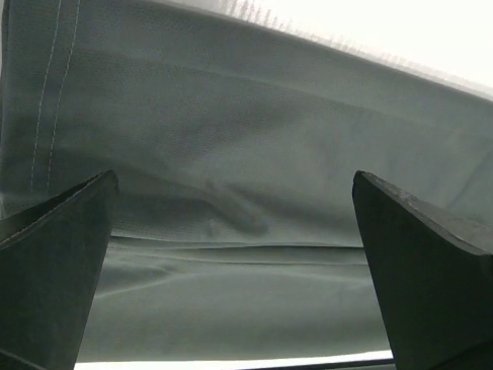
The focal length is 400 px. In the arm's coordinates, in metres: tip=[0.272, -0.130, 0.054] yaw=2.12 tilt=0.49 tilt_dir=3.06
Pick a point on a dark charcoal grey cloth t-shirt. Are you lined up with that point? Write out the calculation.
Dark charcoal grey cloth t-shirt: pixel (234, 128)
Where the gripper would land: (199, 127)
Error right in the picture ~ 0.017 m
Error up in the picture ~ -0.003 m
Picture right, in the arm's axes = (cos(yaw), sin(yaw)) = (cos(2.12), sin(2.12)) = (-0.522, 0.853)
Picture up, in the arm's axes = (-sin(yaw), cos(yaw)) = (-0.853, -0.522)
Move = error right * picture right + error up * picture up = 0.017 * (-0.522, 0.853) + (-0.003) * (-0.853, -0.522) = (-0.006, 0.016) m
Target = tip + move = (0.272, -0.130) + (-0.006, 0.016) = (0.266, -0.114) m
Distance to move = sqrt((-0.006)**2 + 0.016**2) = 0.017 m
Lined up (within 0.02 m)? 0.017 < 0.02, so yes
